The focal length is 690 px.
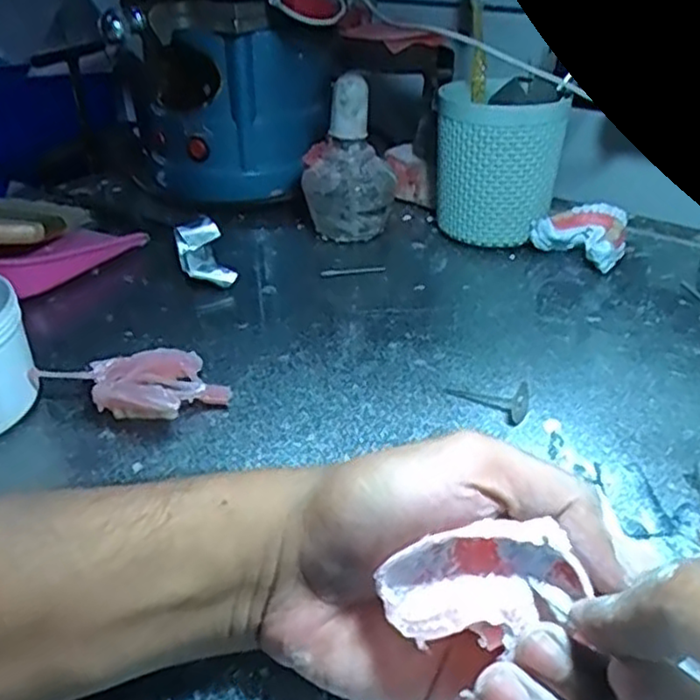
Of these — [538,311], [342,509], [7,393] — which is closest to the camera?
[342,509]

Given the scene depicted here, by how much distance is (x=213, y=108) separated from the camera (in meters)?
0.568

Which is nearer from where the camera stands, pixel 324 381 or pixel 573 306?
pixel 324 381

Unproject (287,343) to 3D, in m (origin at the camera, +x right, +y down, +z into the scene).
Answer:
(-0.038, -0.004, 0.421)

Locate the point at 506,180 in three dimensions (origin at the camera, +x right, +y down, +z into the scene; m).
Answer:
(0.113, -0.122, 0.501)

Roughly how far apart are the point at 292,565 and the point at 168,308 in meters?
0.290

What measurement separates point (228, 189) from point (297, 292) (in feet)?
0.568

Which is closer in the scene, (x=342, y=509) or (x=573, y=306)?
(x=342, y=509)

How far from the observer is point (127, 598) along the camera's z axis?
0.206 metres

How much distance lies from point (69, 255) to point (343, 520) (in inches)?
14.82

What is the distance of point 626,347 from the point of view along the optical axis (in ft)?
1.368

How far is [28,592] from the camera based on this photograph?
197mm

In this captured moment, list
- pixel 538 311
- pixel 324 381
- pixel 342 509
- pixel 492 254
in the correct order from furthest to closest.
1. pixel 492 254
2. pixel 538 311
3. pixel 324 381
4. pixel 342 509

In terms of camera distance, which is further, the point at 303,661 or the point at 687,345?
the point at 687,345

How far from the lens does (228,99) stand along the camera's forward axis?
558 mm

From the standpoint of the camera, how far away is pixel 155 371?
375 mm

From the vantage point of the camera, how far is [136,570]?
206 millimetres

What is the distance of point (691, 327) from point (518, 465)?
28.5 cm

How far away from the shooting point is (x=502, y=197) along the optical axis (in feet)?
1.672

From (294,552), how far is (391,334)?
23.7 cm

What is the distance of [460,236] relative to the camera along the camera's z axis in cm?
53.7

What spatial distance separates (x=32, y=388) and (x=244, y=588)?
209 millimetres

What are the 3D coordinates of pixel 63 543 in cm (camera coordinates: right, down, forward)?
(-8.3, 5.6, 20.1)
